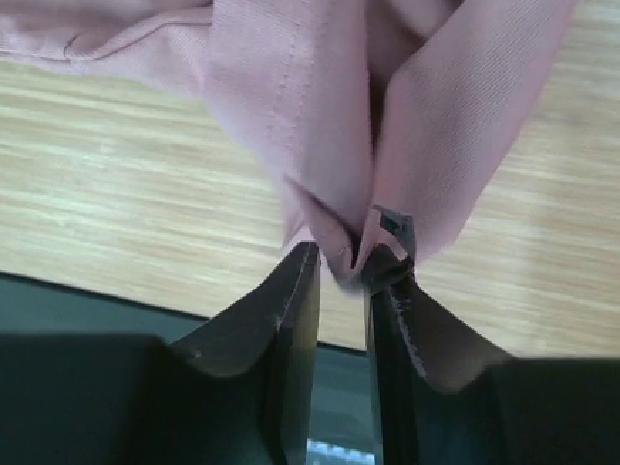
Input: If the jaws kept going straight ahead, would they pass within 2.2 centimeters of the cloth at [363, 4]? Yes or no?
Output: no
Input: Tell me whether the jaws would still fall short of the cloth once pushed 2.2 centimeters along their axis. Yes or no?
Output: yes
